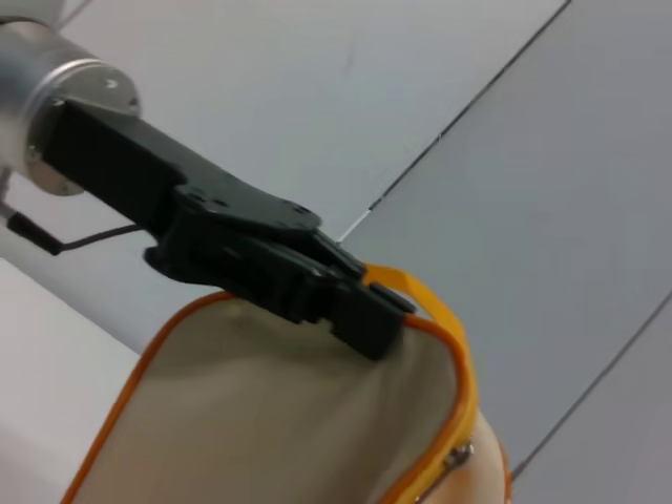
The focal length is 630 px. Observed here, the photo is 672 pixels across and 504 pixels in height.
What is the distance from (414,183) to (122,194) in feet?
2.210

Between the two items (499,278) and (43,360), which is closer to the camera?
(43,360)

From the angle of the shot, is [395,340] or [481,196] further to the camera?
[481,196]

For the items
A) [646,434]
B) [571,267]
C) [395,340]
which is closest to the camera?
[395,340]

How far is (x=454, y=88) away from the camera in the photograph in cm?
85.9

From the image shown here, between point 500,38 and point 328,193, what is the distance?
1.013ft

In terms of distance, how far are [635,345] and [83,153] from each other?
510mm

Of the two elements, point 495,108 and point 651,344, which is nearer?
point 651,344

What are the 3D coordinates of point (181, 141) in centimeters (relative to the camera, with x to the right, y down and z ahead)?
(-18.5, -12.8, 73.0)

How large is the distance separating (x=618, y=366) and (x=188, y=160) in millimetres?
479

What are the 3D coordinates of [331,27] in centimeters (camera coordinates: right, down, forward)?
(-1.4, -26.9, 76.2)

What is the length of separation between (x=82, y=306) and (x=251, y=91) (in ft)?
1.044

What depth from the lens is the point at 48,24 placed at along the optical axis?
0.247 meters

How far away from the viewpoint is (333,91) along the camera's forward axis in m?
0.791

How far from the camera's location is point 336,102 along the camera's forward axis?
79.8 centimetres

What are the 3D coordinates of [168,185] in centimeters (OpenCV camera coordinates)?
(-5.4, -2.1, 19.8)

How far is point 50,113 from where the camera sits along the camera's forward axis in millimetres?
216

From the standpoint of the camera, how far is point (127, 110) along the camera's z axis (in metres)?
0.243

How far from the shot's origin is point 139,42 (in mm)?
675

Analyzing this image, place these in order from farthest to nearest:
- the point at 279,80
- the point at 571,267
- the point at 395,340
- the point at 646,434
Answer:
the point at 279,80 > the point at 571,267 > the point at 646,434 > the point at 395,340

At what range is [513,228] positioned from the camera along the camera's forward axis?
2.329 feet

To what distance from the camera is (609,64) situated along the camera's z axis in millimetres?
754

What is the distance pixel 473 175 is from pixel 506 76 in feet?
0.524
